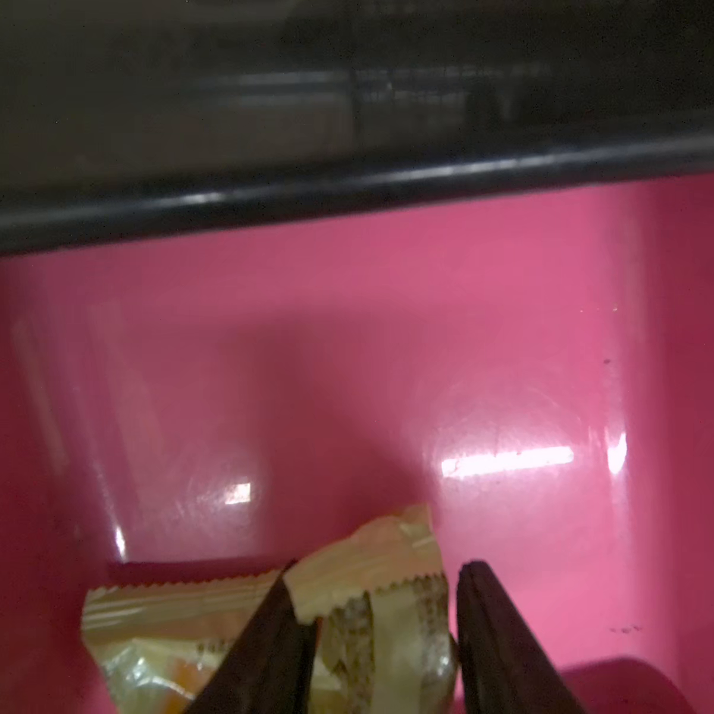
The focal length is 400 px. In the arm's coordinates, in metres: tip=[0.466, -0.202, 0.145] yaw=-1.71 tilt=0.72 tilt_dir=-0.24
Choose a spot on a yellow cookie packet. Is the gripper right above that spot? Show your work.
Yellow cookie packet: at (376, 551)
Going straight down, the gripper lands at: (388, 579)
Gap right in the image: about -0.004 m
Gap up in the image: about 0.008 m
Image right, in the arm's axes = (cos(yaw), sin(yaw)) = (cos(-1.71), sin(-1.71)) = (-0.139, -0.990)
Image up, in the arm's axes = (-sin(yaw), cos(yaw)) = (0.990, -0.139)
Move = gap right * image right + gap up * image up = -0.004 * (-0.139, -0.990) + 0.008 * (0.990, -0.139) = (0.008, 0.003) m
New position = tip + move = (0.466, -0.202) + (0.008, 0.003) = (0.474, -0.199) m
Distance to move = sqrt(0.008^2 + 0.003^2) = 0.009 m
Lined up (within 0.02 m)? 0.009 < 0.02, so yes
